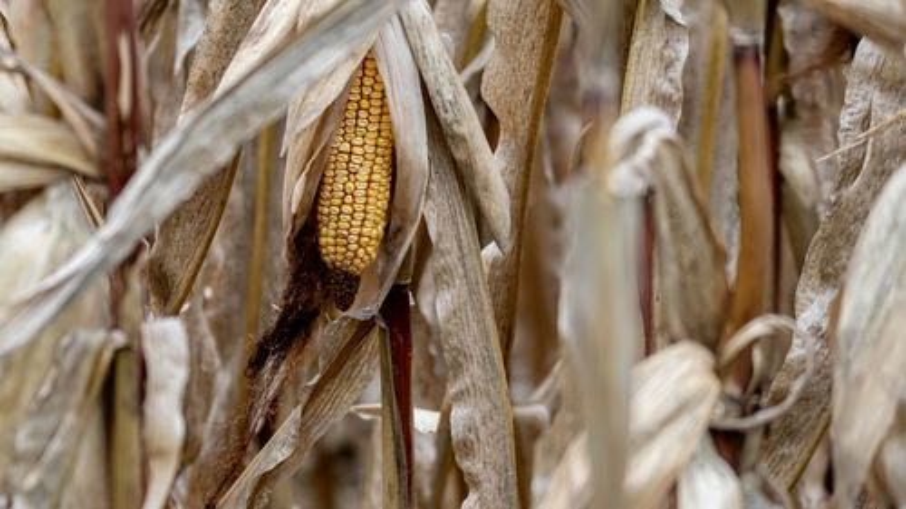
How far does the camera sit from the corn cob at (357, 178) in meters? 1.70 m
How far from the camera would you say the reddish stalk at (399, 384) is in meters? 1.79 m
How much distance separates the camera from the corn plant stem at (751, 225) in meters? 1.51 m
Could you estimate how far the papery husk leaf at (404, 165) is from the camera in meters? 1.71 m
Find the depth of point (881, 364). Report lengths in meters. 1.52 m
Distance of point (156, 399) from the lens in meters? 1.50 m
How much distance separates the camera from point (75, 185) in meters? 1.54 m
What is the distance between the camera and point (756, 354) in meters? 1.55 m
